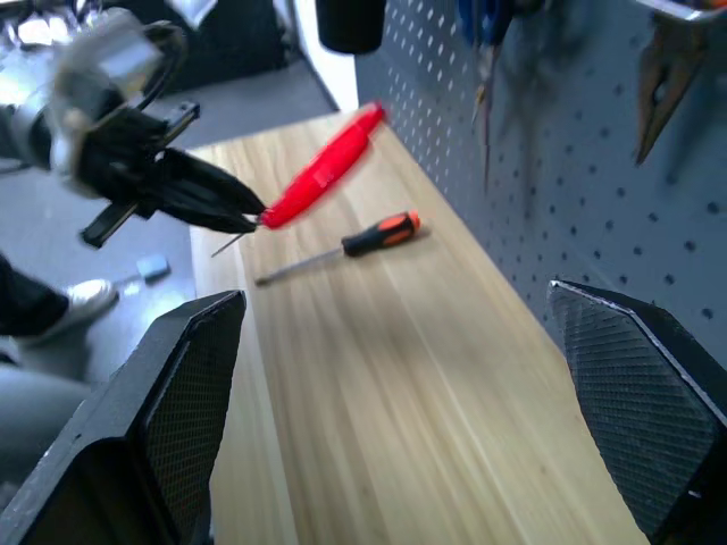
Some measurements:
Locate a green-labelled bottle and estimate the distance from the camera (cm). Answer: green-labelled bottle not found
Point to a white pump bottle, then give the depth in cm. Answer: not in this picture
Where in the image can you see a screwdriver? Answer: (x=375, y=235)
How far apart are the point at (x=583, y=527) and the point at (x=427, y=311) in real space, point to point, in cm? Leave out the unit. Answer: 19.6
